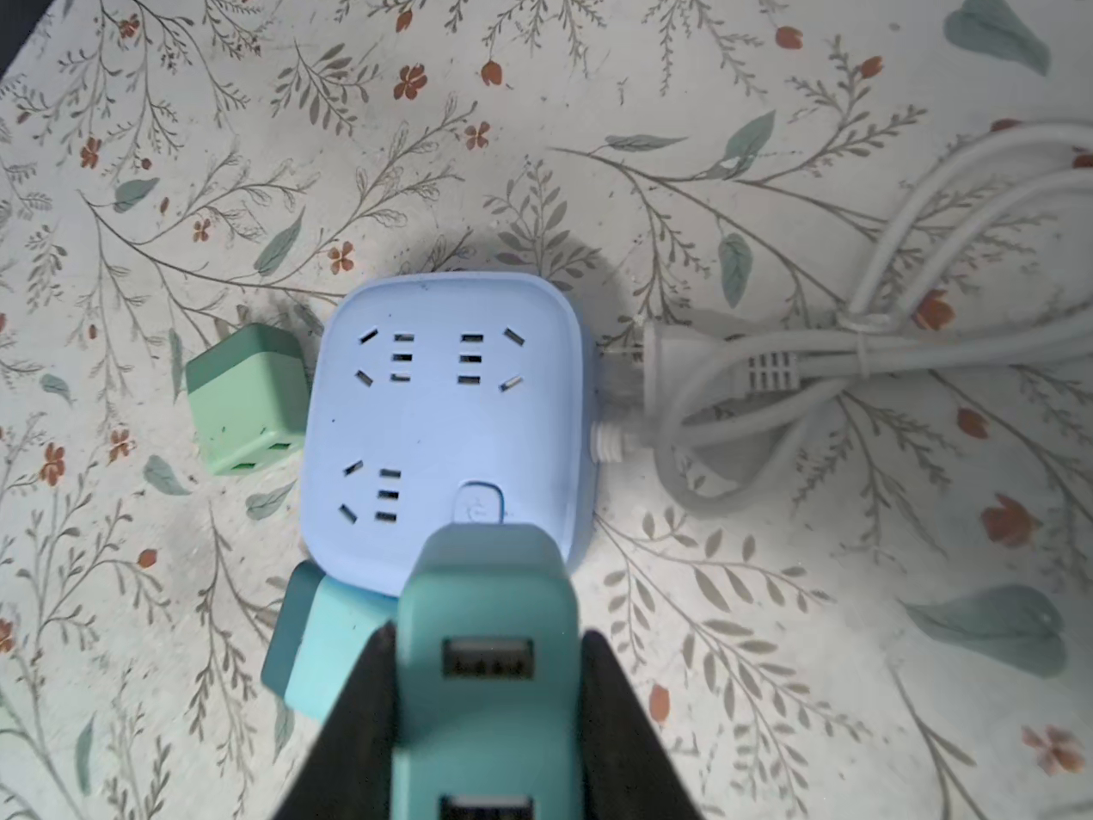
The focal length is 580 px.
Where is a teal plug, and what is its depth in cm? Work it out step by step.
Position in the image: (489, 780)
Edge pixels: (399, 692), (579, 692)
Apparent size = 579 - 399 = 180 px
Actual size ≈ 2.4 cm
Depth = focal length * actual size / apparent size = 580 * 2.4 / 180 = 7.7 cm
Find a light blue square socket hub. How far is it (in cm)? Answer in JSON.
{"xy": [455, 393], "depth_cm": 18.5}
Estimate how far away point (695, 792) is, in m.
0.063
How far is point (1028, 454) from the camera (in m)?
0.154
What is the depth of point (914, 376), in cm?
16.7
